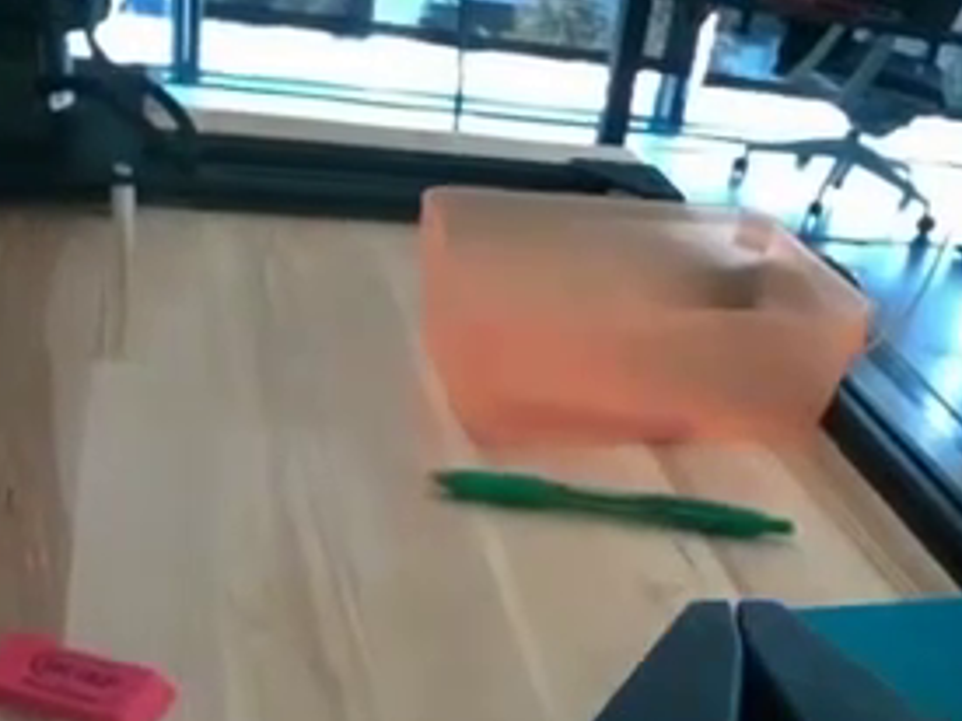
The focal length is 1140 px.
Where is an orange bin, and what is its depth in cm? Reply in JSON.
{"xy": [641, 323], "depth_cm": 45.7}
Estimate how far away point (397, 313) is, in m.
0.547
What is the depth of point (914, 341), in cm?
298.7
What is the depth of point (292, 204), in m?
0.626
